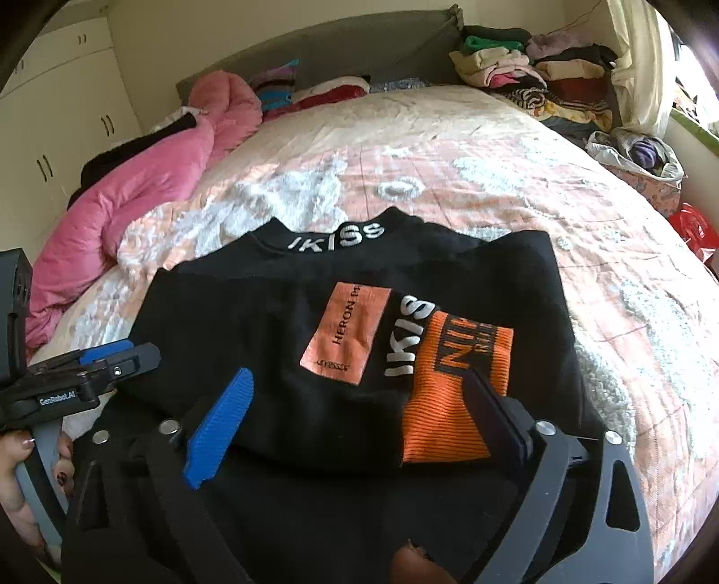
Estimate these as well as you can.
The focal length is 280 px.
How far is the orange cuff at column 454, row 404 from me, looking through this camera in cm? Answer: I'd estimate 12.3 cm.
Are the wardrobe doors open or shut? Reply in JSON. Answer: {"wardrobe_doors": "shut"}
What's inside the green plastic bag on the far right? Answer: The plastic bag on the far right is red, not green, and its contents can't be made out.
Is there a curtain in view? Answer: Yes, on the right.
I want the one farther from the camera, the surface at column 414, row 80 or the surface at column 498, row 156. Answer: The surface at column 414, row 80 is further.
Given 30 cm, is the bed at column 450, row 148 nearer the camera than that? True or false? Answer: False
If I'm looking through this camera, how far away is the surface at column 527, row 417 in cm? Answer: 7.1 cm, roughly.
